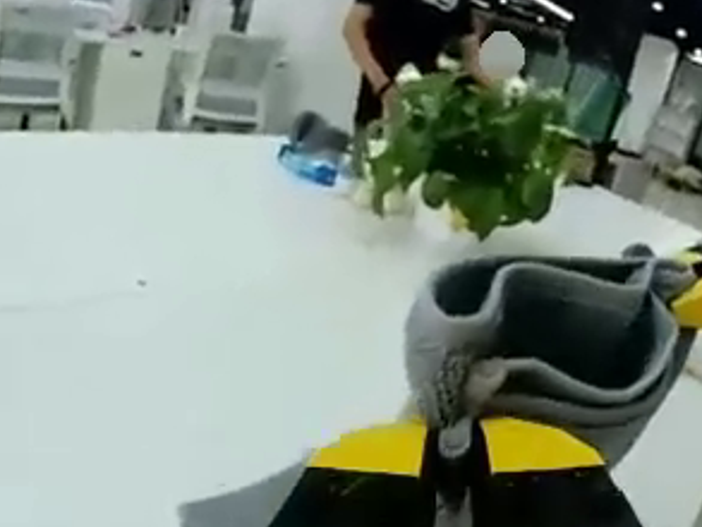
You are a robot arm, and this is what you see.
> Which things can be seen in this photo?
The photo shows a white table, a leafy green plant, a folded grey cloth item, a blue object, white chairs, part of a person and a black and yellow gripper.
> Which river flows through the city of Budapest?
The Danube
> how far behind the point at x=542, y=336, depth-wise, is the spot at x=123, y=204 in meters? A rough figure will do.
0.60
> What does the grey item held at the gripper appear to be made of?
It appears to be made of a soft, thick fabric.
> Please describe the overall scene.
A gripper is positioned at a large pale surface in a bright indoor space, with soft grey material between its jaws. Greenery stands farther back, and someone in dark clothing is partly visible behind it. Seating and ceiling lights appear in the blurred background.
